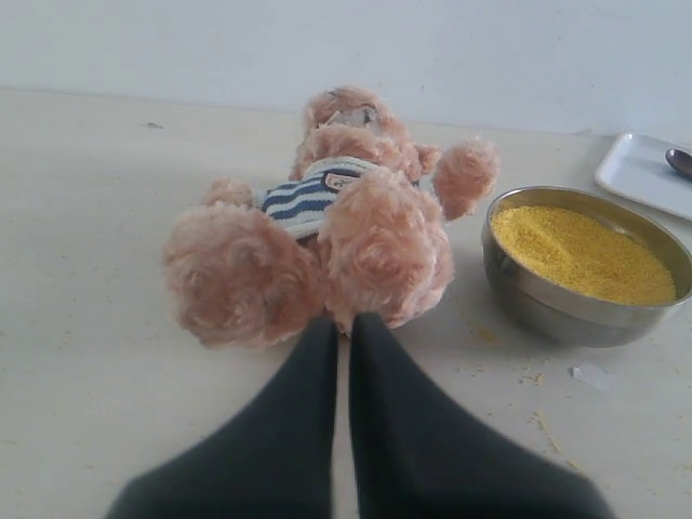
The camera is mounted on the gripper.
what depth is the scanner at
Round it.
I can't tell, because I don't see any scanner.
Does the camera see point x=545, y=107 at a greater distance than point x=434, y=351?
Yes
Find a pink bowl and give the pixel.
This photo doesn't show any pink bowl.
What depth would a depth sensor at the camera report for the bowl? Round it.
0.33m
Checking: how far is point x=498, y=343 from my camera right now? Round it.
0.37m
